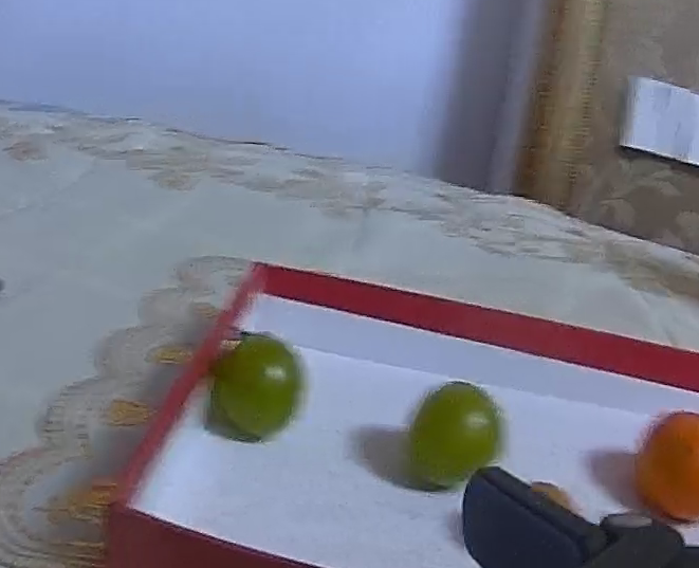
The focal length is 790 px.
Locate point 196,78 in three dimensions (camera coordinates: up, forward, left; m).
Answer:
(0.262, 0.966, 0.190)

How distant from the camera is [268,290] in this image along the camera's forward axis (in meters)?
0.347

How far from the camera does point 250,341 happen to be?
0.890 feet

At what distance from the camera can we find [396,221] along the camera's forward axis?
56.4 centimetres

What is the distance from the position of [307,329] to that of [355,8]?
70.9cm

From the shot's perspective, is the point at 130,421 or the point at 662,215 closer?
the point at 130,421

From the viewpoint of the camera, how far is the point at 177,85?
0.967 m

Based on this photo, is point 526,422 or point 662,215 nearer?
point 526,422

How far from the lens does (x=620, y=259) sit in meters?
0.615

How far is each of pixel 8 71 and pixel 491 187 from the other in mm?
653

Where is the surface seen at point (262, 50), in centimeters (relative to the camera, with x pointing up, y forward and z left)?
(29.5, 96.3, 10.4)

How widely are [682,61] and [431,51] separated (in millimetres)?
329

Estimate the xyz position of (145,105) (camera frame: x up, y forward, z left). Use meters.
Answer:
(0.232, 0.972, 0.258)

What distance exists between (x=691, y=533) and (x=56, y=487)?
22.8cm

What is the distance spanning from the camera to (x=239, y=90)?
3.206ft

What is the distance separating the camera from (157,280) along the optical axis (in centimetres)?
39.2

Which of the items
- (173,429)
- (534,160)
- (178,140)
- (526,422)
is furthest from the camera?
(534,160)

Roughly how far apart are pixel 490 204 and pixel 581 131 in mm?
316

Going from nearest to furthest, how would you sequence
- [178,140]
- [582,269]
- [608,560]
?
1. [608,560]
2. [582,269]
3. [178,140]

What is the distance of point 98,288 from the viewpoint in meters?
0.370

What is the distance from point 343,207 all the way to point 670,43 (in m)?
0.583

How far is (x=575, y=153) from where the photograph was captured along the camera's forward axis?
943 millimetres

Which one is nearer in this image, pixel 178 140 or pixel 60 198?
pixel 60 198
